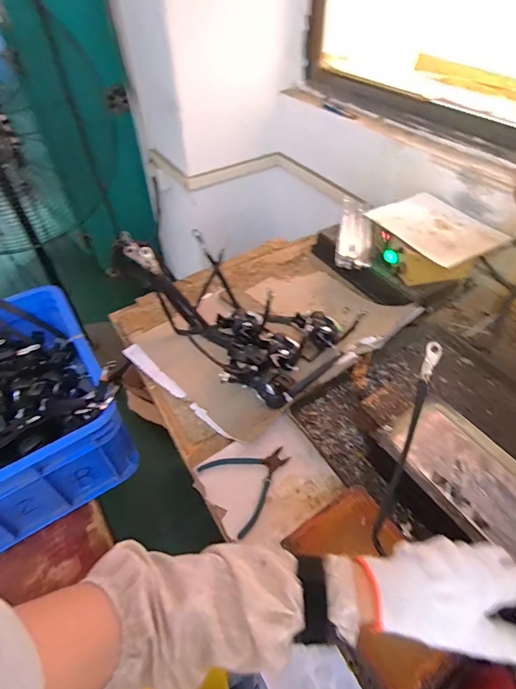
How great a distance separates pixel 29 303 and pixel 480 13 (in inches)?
47.92

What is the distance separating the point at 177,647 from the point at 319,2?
5.201 feet

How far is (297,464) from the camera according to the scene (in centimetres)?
66.3

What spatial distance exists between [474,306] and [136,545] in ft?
2.933

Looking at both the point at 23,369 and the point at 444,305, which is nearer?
the point at 23,369

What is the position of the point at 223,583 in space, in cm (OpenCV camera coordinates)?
(-2.8, 19.4, 33.0)

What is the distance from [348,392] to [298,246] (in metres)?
0.539

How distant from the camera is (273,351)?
2.631ft

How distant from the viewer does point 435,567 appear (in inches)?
12.81

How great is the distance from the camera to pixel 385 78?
116.0cm

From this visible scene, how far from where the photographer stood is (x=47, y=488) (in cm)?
68.9

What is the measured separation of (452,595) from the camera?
31.0cm

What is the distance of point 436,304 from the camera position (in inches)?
36.53

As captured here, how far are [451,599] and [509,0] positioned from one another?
112.0cm

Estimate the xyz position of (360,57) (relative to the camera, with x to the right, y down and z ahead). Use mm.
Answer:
(317, -888, 1181)

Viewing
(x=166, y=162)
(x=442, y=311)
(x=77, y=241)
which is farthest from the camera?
(x=77, y=241)

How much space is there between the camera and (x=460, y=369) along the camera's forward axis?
0.787 meters

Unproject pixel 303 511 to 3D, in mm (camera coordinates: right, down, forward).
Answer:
(71, 255, 614)

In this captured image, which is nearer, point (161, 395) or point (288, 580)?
point (288, 580)

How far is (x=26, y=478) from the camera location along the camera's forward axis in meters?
0.624

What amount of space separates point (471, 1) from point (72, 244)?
184.4 cm

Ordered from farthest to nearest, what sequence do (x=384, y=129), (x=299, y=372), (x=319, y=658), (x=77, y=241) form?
(x=77, y=241) > (x=384, y=129) > (x=299, y=372) > (x=319, y=658)
